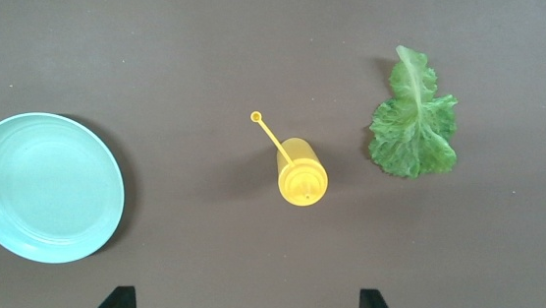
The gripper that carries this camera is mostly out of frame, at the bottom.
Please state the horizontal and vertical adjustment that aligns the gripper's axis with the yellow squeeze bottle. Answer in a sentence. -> The alignment correction needed for the yellow squeeze bottle in the end effector's frame is 3.8 cm right and 1.8 cm up.
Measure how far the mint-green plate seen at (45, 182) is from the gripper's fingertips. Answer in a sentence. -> The distance from the fingertips to the mint-green plate is 44.8 cm.
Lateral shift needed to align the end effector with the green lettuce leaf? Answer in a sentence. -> Laterally, the green lettuce leaf lies away from the gripper tips by 18.5 cm right.
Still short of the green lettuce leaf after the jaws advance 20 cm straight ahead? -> yes
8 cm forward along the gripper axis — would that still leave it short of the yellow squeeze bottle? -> yes
